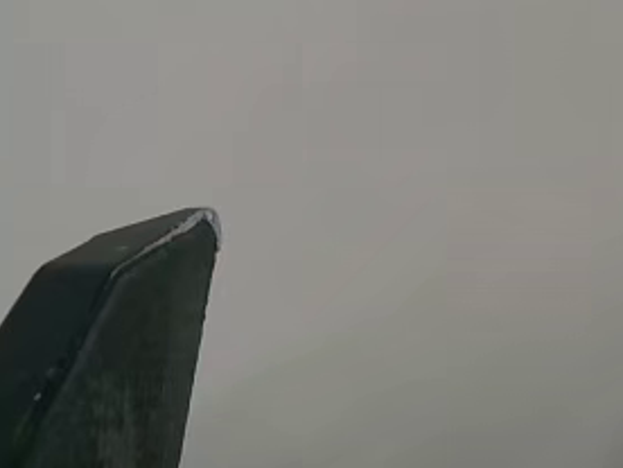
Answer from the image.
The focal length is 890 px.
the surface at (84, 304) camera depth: 7.3 cm
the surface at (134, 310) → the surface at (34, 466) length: 1.8 cm
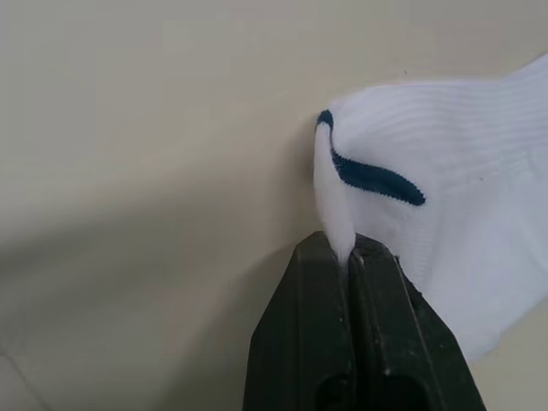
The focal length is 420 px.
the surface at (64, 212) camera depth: 8.7 cm
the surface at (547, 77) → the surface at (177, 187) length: 15.1 cm
